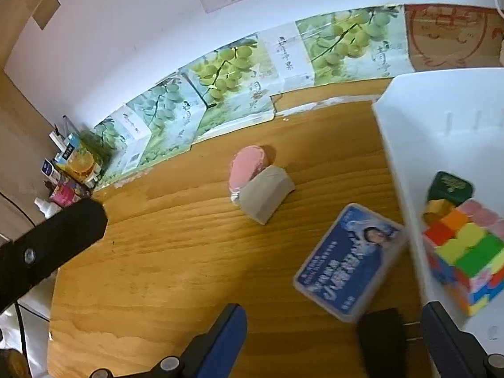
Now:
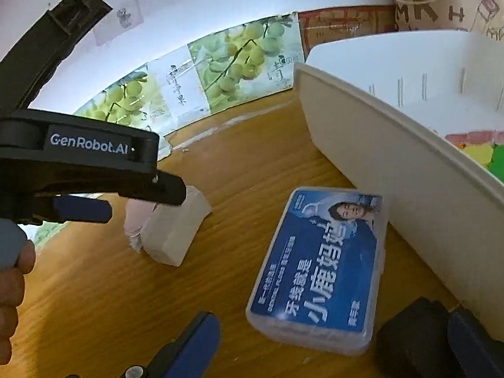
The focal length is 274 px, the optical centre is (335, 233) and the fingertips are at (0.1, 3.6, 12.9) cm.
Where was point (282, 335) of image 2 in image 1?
[309, 297]
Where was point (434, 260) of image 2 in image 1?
[417, 288]
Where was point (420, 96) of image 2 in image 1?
[497, 126]
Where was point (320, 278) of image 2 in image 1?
[339, 275]
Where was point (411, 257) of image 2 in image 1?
[411, 276]
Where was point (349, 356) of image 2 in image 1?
[343, 322]
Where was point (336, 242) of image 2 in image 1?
[357, 256]
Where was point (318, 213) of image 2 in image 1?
[356, 230]
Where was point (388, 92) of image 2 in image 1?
[466, 121]
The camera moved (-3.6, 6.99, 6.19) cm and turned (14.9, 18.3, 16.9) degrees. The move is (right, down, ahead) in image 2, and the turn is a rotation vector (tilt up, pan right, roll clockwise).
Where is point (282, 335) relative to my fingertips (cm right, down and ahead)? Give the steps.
Match in image 1: (309, 297)
Lens distortion: small
With the camera's turn undone = (309, 297) rotated by (-14.9, -18.3, -16.9) degrees = (244, 408)
Disparity in y = 408 - 335 = 73 px
Pixels from centre = 408 - 233 = 175 px
Depth = (focal length * move down - pixels from centre * move ahead) / disparity = (274 * 6.99 - 175 * 6.19) / 73 = (1915.26 - 1083.25) / 73 = 832.01 / 73 = 11.4 cm
Right of the camera: about -2.4 cm
Down from the camera: about 4.6 cm
Offset = (right, down, depth) - fingertips = (-2.4, 4.6, 11.4) - (0.1, 3.6, 12.9) = (-2.5, 1.0, -1.5) cm
Between the fingers? maybe
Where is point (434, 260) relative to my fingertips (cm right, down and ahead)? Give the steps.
Match in image 1: (417, 288)
Lens distortion: small
With the camera's turn undone = (417, 288) rotated by (-14.9, -18.3, -16.9) degrees = (354, 347)
Disparity in y = 347 - 260 = 87 px
Pixels from centre = 347 - 233 = 114 px
Depth = (focal length * move down - pixels from centre * move ahead) / disparity = (274 * 6.99 - 114 * 6.19) / 87 = (1915.26 - 705.66) / 87 = 1209.6 / 87 = 13.9 cm
Right of the camera: about 5.3 cm
Down from the camera: about 1.5 cm
Offset = (right, down, depth) - fingertips = (5.3, 1.5, 13.9) - (0.1, 3.6, 12.9) = (5.2, -2.1, 1.0) cm
Between the fingers? no
